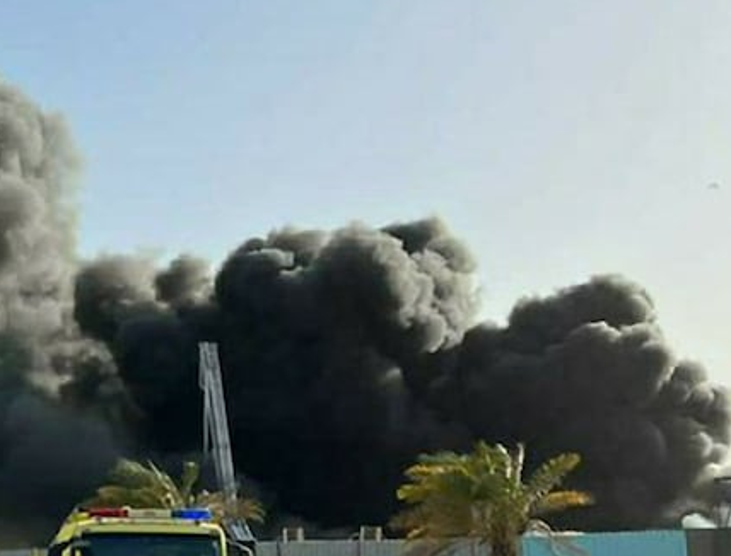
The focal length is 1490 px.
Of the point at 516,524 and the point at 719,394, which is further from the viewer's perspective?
the point at 719,394

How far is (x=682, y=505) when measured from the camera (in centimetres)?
7425

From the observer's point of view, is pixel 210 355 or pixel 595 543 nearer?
pixel 595 543

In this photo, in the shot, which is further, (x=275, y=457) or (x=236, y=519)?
(x=275, y=457)

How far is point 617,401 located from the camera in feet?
243

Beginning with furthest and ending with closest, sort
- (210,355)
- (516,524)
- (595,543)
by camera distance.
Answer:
(210,355)
(595,543)
(516,524)

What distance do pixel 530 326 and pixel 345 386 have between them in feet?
34.4

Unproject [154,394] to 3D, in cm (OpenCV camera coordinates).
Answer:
(-1102, 612, 7771)

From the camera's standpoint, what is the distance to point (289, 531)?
49741 millimetres

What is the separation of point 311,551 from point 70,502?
29555 mm

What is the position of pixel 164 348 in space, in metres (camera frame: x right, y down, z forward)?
(-10.49, 3.71, 77.69)

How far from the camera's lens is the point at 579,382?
243 ft

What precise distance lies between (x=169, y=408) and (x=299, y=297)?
29.5 feet

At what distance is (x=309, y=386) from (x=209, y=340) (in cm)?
622

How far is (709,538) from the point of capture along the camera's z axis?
38.6 meters

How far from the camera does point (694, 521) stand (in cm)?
4496

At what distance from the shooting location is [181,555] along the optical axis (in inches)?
704

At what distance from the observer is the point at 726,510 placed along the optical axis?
52.1 m

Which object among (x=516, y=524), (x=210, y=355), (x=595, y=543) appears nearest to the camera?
(x=516, y=524)

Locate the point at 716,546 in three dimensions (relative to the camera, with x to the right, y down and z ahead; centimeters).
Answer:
(895, 687, 3849)

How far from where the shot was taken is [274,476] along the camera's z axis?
77460mm

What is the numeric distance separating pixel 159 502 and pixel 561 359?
4032 centimetres

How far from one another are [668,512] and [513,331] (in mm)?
12798
